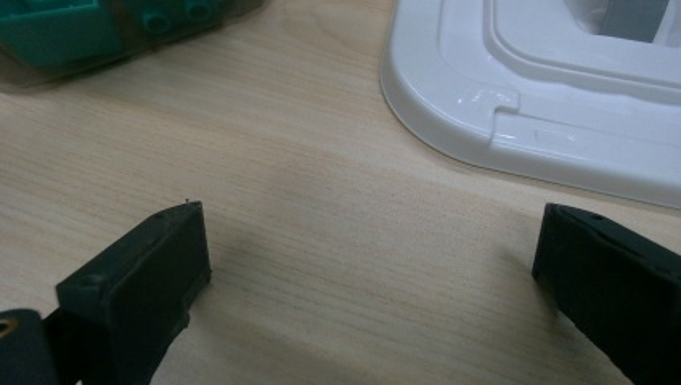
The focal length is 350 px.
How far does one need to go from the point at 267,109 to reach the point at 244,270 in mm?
58

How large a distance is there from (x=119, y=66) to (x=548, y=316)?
0.169m

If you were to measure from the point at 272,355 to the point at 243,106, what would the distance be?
0.083 meters

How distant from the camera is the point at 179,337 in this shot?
89 millimetres

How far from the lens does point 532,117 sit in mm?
110

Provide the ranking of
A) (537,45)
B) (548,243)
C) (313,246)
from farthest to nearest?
(537,45), (313,246), (548,243)

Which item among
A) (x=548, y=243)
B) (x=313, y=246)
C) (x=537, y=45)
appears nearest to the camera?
(x=548, y=243)

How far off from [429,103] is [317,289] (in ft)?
0.216

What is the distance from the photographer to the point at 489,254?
0.326 feet

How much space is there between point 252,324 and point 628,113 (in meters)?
0.136

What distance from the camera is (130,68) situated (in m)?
0.135

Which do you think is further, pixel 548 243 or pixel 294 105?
pixel 294 105

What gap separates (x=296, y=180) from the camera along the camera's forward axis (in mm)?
111

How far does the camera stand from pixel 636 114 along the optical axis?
0.378 feet

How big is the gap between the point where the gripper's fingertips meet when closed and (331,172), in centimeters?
1.7

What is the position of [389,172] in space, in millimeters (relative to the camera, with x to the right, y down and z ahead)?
(16, -6, 112)

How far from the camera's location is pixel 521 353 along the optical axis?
8.8 centimetres

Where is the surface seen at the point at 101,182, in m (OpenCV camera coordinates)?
(-0.076, -0.003, 0.111)

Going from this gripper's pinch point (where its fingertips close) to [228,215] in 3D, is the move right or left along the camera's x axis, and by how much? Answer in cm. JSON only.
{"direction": "left", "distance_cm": 4.2}

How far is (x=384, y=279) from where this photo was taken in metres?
0.096

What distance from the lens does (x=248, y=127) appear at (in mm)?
121

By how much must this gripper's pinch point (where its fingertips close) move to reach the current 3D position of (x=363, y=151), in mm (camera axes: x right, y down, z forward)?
(-1, -20, 4)

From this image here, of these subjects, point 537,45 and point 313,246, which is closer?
point 313,246

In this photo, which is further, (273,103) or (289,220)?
(273,103)

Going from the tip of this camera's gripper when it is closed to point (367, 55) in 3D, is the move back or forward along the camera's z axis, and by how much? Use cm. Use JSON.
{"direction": "forward", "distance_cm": 2.5}

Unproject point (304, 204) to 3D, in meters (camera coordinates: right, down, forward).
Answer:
(-0.011, 0.004, 0.107)

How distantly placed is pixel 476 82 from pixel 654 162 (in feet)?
0.187
